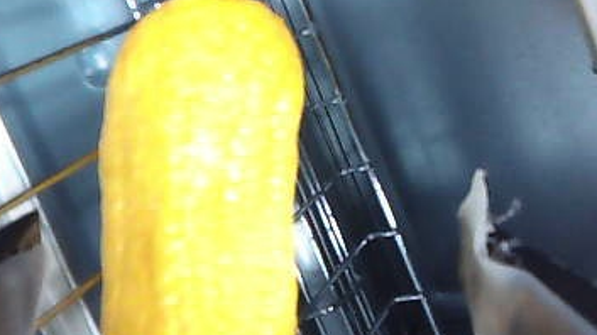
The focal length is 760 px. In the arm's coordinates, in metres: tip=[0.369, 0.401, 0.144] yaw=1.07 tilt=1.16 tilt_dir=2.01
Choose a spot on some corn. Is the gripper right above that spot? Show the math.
Corn: pixel (197, 192)
Going straight down, the gripper lands at: (258, 232)
Error right in the picture ~ -0.001 m
Error up in the picture ~ 0.010 m
Picture right, in the arm's axes = (cos(yaw), sin(yaw)) = (cos(1.07), sin(1.07)) = (0.480, 0.877)
Picture up, in the arm's axes = (-sin(yaw), cos(yaw)) = (-0.877, 0.480)
Move = error right * picture right + error up * picture up = -0.001 * (0.480, 0.877) + 0.010 * (-0.877, 0.480) = (-0.009, 0.004) m
Target = tip + move = (0.369, 0.401) + (-0.009, 0.004) = (0.360, 0.405) m
Length of the move = sqrt((-0.009)**2 + 0.004**2) = 0.010 m
Lined up (within 0.02 m)? 0.010 < 0.02, so yes
